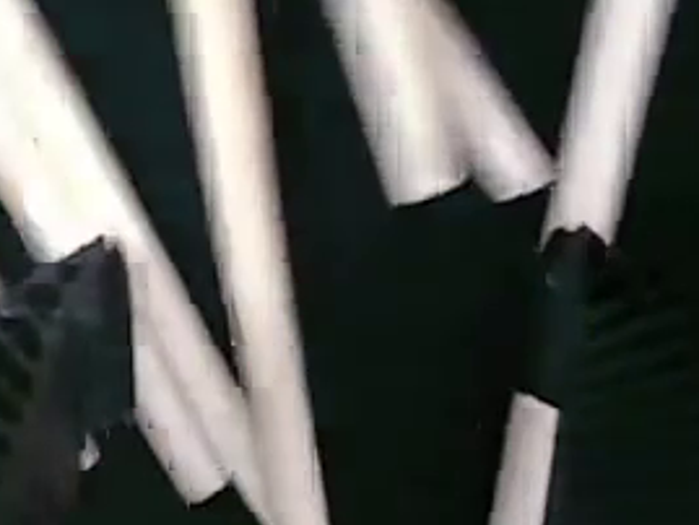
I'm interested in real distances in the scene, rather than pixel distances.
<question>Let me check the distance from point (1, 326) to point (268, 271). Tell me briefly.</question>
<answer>The estimated distance from point (268, 271) to point (1, 326) is 2.9 centimeters.</answer>
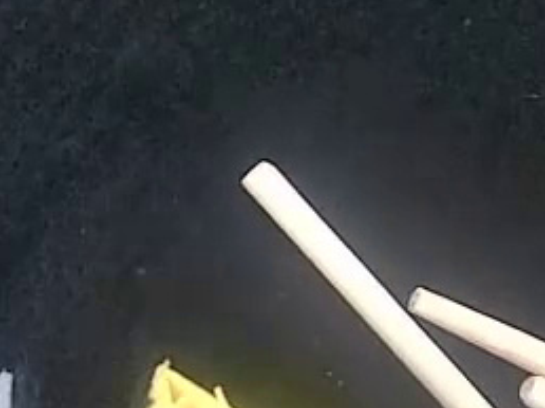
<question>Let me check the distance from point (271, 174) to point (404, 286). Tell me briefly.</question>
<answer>The estimated distance from point (404, 286) to point (271, 174) is 3.0 centimeters.</answer>
